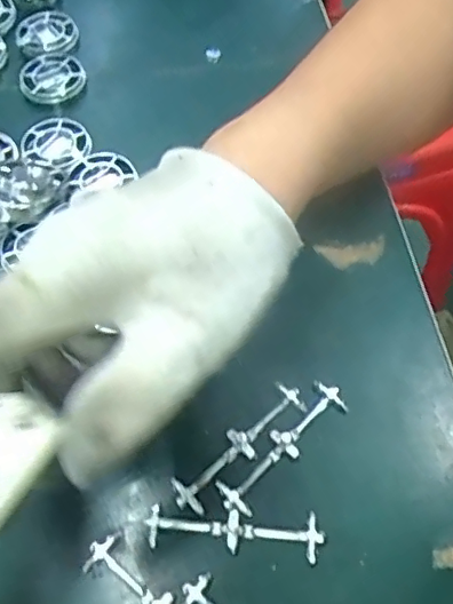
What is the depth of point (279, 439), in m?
0.280
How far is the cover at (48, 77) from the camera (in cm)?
40.7
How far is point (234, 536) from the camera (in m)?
0.263
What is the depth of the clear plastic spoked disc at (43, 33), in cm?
42.9
